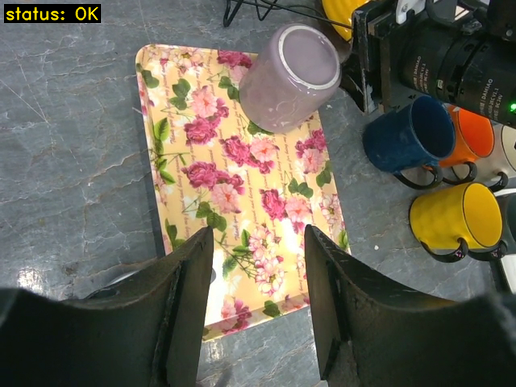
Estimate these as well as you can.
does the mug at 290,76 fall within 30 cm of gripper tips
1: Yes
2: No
1
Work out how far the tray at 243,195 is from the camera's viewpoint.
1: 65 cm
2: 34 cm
2
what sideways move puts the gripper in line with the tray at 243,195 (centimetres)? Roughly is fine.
Left 2 cm
